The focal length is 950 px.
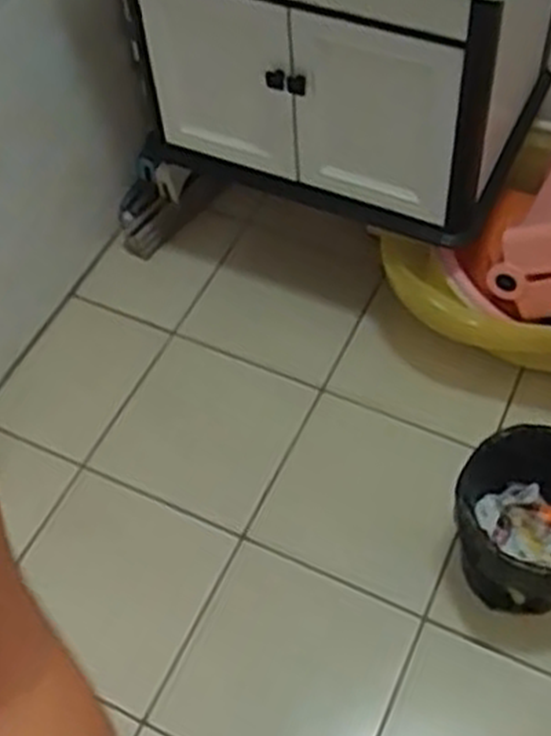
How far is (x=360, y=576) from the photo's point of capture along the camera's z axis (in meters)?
1.52

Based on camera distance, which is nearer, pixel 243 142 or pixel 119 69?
pixel 243 142

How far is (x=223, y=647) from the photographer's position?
1517mm

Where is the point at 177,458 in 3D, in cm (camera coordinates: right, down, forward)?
(-16.6, 15.0, 162.6)

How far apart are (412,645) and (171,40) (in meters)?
0.97

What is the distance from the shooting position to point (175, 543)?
61.93 inches

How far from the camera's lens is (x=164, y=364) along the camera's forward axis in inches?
68.77

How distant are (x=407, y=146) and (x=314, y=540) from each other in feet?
2.09

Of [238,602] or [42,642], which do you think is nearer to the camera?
[42,642]

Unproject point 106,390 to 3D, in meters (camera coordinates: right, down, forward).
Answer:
(-0.300, 0.039, 1.701)

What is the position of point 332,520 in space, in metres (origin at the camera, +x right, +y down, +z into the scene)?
(0.093, 0.245, 1.571)

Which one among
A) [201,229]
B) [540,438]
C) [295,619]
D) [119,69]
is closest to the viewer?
[540,438]

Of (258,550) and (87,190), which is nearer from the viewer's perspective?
(258,550)

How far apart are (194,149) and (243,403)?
446 mm

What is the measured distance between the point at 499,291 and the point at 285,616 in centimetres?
60.8

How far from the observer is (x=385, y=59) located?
1246 mm

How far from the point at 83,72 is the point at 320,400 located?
2.318 feet

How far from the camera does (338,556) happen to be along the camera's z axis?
1536 mm

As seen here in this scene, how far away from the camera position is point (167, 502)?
62.57 inches

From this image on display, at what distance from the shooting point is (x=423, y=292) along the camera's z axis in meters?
1.55

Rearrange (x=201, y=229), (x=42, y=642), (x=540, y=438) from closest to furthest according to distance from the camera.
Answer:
(x=42, y=642) → (x=540, y=438) → (x=201, y=229)

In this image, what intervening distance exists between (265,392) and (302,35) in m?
0.65

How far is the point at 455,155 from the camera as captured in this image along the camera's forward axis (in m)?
1.33
